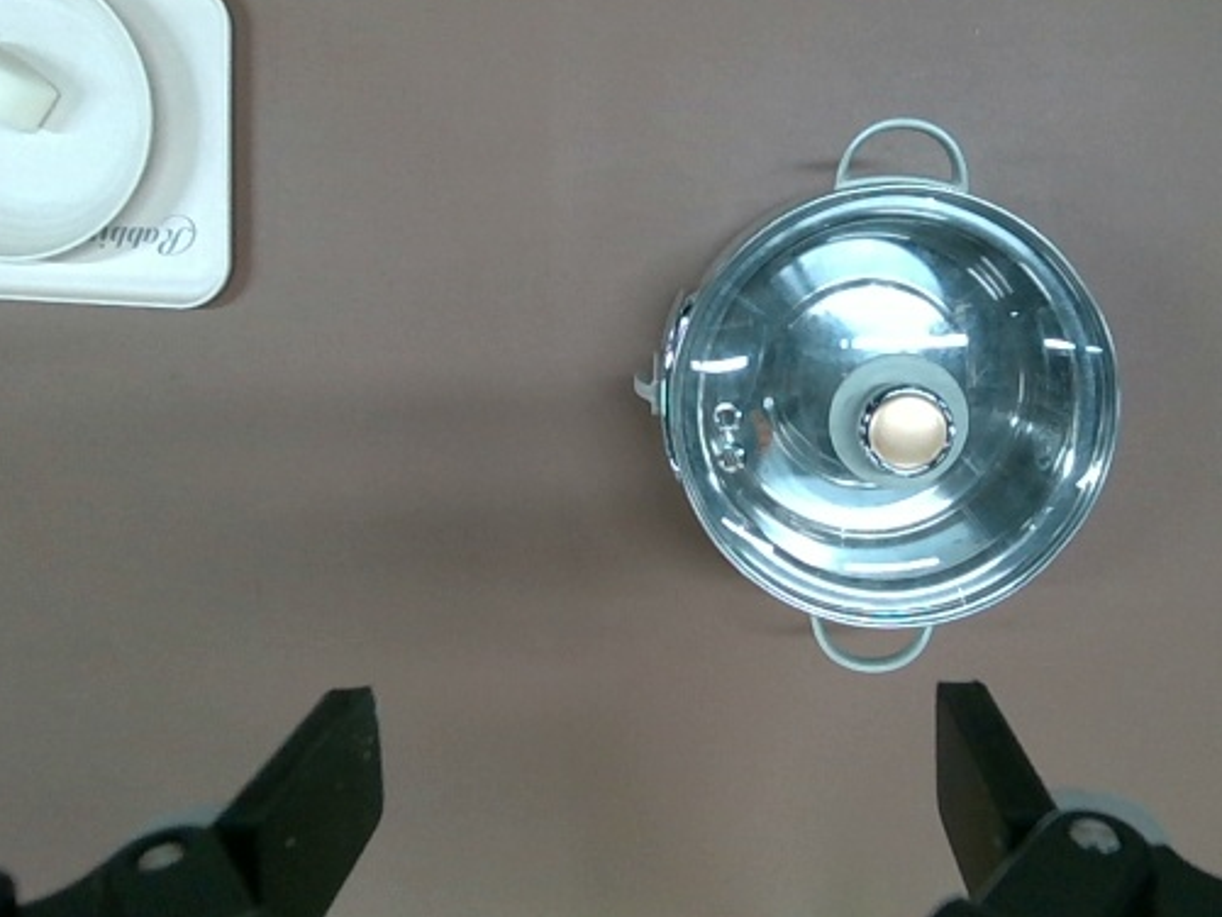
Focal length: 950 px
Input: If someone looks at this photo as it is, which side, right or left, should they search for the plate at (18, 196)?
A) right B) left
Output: B
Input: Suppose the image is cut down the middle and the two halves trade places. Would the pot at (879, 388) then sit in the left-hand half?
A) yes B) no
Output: A
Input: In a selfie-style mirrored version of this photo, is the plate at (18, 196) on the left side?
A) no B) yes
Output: A
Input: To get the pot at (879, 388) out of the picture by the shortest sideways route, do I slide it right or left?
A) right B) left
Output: A
